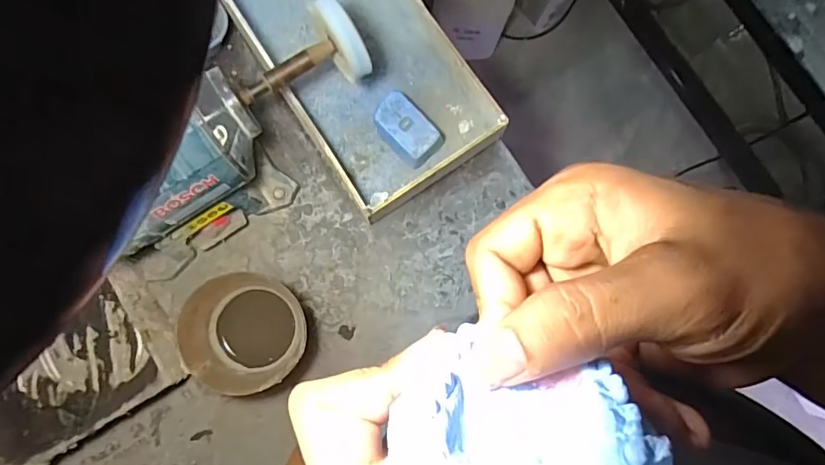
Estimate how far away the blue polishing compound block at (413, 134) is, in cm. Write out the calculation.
Edges: (379, 102), (431, 155)
True size ≈ 8.6 cm
Size in the image = √((431 - 379)² + (155 - 102)²) = 74 px
Focal length ≈ 500 px
Depth = focal length · true size / size in the image = 500 · 8.6 / 74 = 58.1 cm
